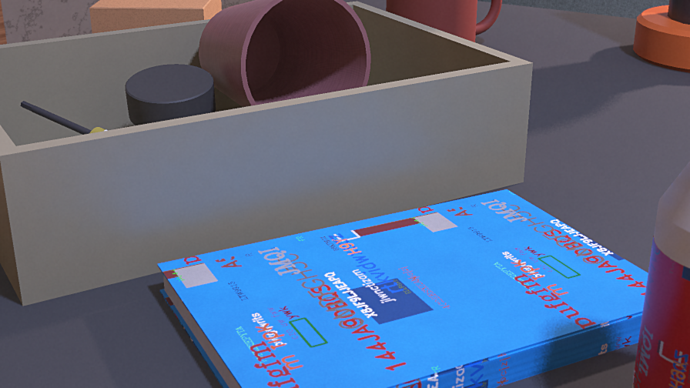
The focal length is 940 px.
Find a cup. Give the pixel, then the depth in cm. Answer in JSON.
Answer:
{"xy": [285, 50], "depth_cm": 64.5}

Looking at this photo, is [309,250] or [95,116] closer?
[309,250]

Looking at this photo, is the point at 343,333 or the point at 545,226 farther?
the point at 545,226

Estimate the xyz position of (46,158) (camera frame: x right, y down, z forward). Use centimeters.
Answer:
(-13.3, -1.6, 42.2)

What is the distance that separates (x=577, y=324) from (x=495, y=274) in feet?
0.17

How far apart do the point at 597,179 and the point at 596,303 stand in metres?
0.18

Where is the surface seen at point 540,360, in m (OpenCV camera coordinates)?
(0.080, 0.068, 0.387)

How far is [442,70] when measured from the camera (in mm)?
614

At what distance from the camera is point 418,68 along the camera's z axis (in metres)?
0.64

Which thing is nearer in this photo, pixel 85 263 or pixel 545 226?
pixel 85 263

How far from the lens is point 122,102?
2.076 feet

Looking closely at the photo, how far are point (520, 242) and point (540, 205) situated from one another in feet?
0.28

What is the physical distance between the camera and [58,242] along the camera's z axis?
439 mm

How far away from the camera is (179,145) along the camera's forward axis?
0.45 metres

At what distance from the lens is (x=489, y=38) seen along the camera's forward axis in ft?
2.99

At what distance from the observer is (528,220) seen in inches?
19.35

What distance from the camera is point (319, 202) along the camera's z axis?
1.660 feet

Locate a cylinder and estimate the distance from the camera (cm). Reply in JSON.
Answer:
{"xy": [169, 93], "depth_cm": 56.5}

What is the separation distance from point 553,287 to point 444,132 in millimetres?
138
